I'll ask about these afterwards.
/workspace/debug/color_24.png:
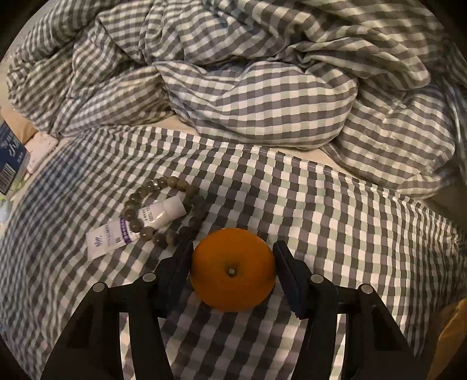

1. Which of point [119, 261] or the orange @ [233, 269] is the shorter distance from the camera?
The orange @ [233, 269].
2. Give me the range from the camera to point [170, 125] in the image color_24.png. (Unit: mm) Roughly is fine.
253 mm.
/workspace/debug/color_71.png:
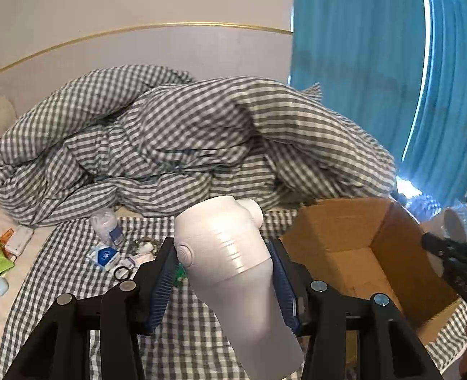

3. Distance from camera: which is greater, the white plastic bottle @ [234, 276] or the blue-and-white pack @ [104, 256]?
The blue-and-white pack.
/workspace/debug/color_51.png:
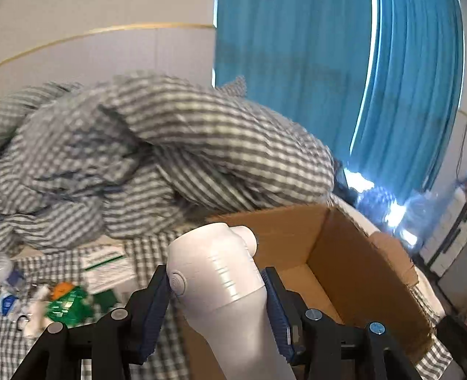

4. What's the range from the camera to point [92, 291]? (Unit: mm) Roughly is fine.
248 mm.
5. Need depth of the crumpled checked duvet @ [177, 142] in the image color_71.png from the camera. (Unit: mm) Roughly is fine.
480 mm.
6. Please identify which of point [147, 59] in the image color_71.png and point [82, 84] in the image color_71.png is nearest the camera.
Point [82, 84] in the image color_71.png.
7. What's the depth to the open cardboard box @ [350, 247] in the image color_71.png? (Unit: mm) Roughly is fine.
469 mm.
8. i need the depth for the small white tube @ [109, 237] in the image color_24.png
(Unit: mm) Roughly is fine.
137 mm.
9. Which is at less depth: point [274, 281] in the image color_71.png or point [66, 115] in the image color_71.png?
Point [274, 281] in the image color_71.png.
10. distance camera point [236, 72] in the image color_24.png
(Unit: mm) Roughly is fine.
190 mm.
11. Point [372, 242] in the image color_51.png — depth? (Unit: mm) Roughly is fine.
281 mm.
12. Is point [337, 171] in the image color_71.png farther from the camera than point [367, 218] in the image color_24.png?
Yes.
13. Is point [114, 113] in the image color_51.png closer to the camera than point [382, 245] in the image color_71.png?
Yes.
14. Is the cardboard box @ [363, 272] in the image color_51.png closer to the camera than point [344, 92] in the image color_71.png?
Yes.
